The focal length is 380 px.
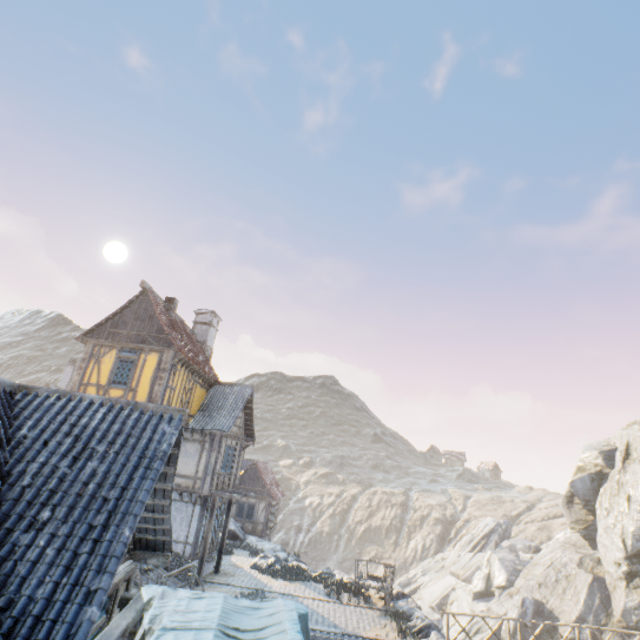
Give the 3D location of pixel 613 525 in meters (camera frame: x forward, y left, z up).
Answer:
(27.90, -21.90, -15.43)

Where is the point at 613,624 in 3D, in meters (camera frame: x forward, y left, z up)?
(26.36, -20.80, -21.69)

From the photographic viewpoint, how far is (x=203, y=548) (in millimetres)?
18096

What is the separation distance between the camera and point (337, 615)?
1627 centimetres

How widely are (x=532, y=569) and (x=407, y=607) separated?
24811 millimetres

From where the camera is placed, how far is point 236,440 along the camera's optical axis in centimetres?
2211

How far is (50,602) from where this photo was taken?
431cm

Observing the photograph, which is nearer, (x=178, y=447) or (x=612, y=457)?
(x=178, y=447)

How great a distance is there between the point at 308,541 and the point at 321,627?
150 ft

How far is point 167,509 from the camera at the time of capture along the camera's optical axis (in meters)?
7.90

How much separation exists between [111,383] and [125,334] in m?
2.36

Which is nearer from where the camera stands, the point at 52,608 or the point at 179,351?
the point at 52,608

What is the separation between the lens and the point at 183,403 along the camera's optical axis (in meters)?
18.8

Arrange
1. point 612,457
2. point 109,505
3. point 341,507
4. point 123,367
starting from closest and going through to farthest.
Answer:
1. point 109,505
2. point 123,367
3. point 612,457
4. point 341,507

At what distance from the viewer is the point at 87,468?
5884mm

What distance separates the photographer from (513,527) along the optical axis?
5505 centimetres

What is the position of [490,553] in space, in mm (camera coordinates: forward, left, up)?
(39090, -17894, -24636)

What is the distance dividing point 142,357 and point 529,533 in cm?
5822

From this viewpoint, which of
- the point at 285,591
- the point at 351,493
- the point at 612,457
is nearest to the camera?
the point at 285,591

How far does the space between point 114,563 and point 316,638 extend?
1283cm

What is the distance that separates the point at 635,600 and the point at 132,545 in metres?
32.6

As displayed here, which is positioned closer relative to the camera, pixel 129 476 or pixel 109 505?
pixel 109 505

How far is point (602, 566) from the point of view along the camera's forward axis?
30383mm
